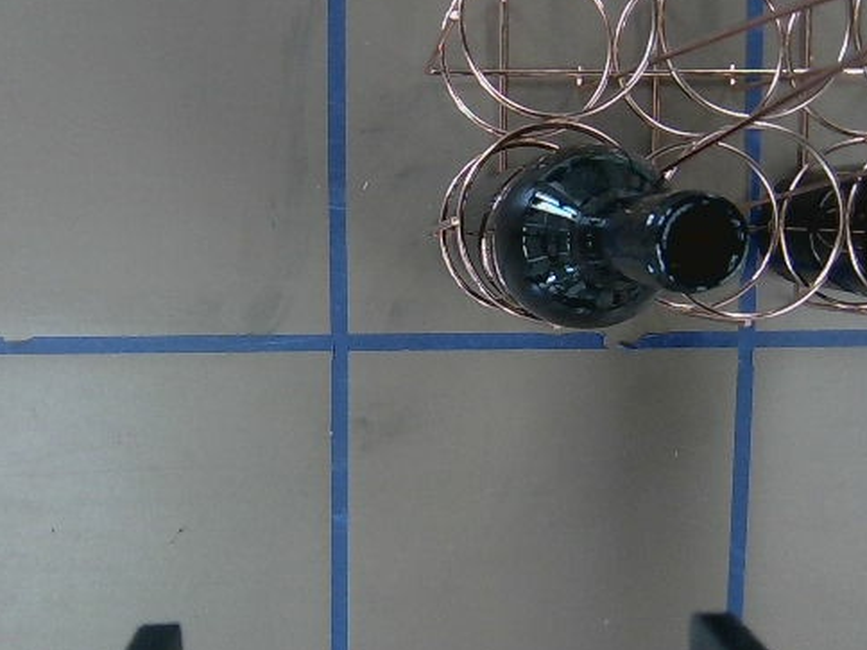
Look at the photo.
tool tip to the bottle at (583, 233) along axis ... 13.9 centimetres
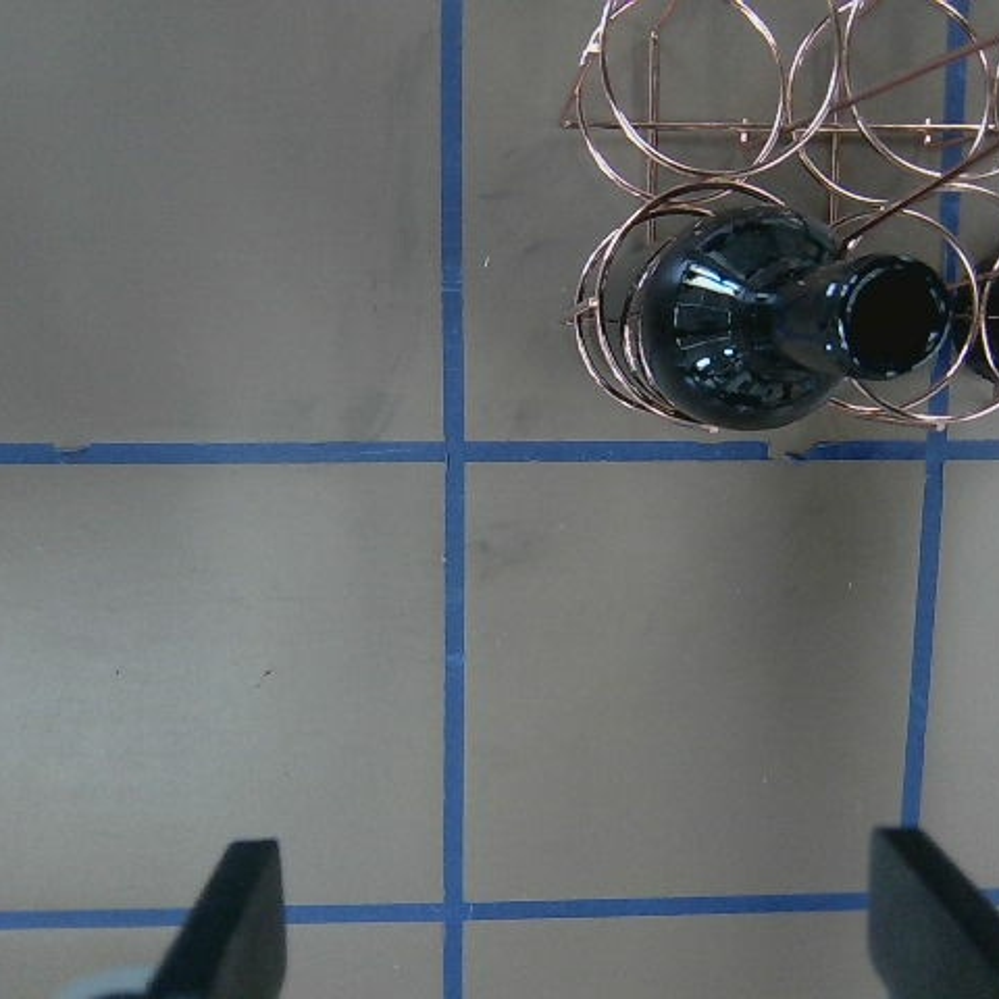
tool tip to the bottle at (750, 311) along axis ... 12.7 centimetres
